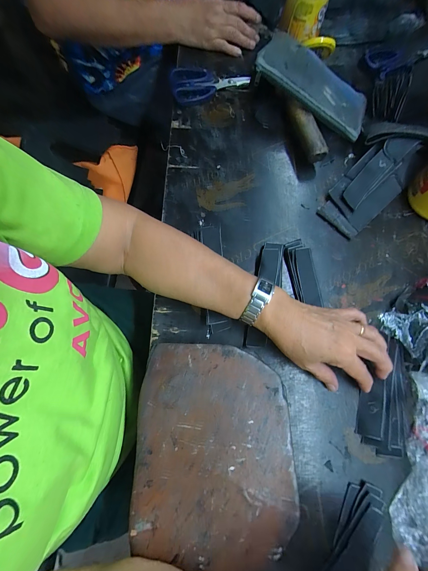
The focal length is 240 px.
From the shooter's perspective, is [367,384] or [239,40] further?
[239,40]

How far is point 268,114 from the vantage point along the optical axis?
419 millimetres

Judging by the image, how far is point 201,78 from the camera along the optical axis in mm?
444

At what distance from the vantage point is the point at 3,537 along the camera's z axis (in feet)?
0.484

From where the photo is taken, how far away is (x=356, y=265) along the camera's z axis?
356 millimetres

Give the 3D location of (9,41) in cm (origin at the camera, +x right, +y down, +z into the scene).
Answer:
(-89.0, -106.1, 104.7)

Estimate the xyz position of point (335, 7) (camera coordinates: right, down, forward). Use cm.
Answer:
(23.8, -54.1, 46.9)

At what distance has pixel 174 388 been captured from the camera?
0.284 metres

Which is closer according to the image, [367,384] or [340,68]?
[367,384]

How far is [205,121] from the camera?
42.7cm

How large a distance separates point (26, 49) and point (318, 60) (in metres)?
1.364

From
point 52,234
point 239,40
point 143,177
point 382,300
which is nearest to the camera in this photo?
point 52,234

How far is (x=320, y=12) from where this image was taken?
1.275ft

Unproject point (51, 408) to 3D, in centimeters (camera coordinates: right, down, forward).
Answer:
(-13.4, 10.1, 19.8)

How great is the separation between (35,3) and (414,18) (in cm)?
72.4

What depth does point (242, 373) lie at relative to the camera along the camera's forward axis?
11.44 inches

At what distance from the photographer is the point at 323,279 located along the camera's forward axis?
0.347 m

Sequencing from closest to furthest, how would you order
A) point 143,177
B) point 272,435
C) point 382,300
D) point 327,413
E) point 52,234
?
point 52,234, point 272,435, point 327,413, point 382,300, point 143,177

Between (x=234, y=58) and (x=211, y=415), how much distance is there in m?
0.628

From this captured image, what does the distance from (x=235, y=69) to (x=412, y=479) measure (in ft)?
2.268

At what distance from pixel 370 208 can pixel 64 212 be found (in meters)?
0.414

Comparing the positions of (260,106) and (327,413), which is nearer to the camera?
(327,413)

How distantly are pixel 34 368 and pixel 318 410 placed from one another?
308 millimetres
